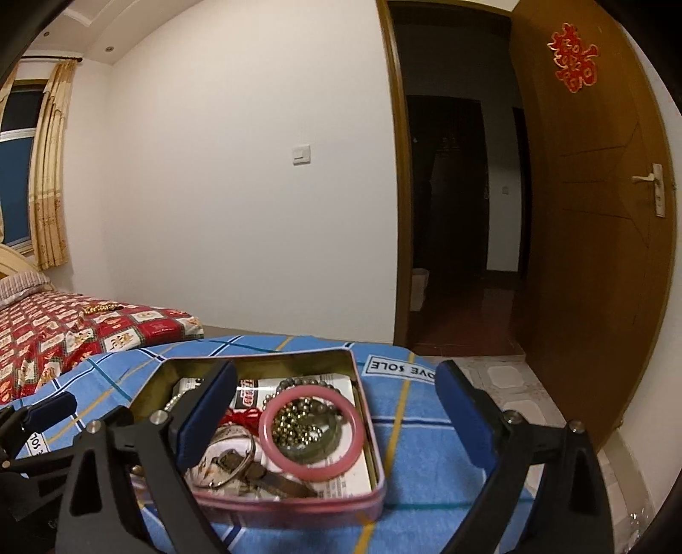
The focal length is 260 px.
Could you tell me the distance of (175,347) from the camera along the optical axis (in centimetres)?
32.1

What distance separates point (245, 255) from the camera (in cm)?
133.9

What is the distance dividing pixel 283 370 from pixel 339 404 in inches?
3.07

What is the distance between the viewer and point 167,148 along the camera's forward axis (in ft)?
3.971

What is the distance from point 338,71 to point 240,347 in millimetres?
1299

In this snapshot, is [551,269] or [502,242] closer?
[551,269]

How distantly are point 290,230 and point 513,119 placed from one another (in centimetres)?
283.4

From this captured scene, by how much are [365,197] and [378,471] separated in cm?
115.0

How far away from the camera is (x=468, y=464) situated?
0.467 feet

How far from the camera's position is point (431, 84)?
2031mm

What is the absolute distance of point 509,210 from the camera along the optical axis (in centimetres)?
230.0

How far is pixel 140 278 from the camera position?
5.146 feet

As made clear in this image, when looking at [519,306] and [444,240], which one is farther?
[444,240]

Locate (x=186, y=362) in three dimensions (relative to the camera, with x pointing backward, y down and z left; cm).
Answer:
(-23.6, 7.4, 15.3)

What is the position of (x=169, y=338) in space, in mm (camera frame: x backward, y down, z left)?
(-456, 97, 338)

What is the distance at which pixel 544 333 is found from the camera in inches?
39.04

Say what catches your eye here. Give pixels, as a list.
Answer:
- pink tin (376, 468)
- pink bangle (313, 431)

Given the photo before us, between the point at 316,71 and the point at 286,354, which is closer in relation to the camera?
the point at 286,354
